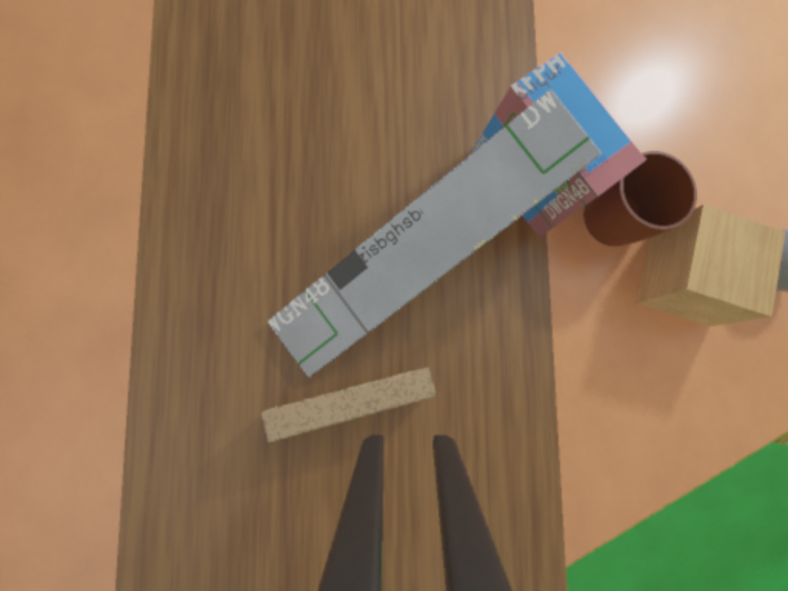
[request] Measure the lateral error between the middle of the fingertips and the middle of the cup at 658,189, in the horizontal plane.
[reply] 20.6 centimetres
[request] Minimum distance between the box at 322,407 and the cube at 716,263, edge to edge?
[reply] 14.7 centimetres
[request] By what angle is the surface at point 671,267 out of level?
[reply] 90 degrees
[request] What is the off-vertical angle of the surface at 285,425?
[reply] 90 degrees
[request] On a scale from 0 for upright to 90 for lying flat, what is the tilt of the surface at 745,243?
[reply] 90 degrees
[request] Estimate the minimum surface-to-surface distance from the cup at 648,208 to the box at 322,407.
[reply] 13.9 centimetres
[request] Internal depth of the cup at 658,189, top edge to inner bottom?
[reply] 5.0 centimetres
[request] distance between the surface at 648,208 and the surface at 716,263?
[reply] 6.2 centimetres
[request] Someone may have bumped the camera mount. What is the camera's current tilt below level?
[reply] 78 degrees
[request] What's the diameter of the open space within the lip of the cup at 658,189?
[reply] 4.3 centimetres
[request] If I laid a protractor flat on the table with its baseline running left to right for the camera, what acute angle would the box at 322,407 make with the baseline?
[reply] 15 degrees
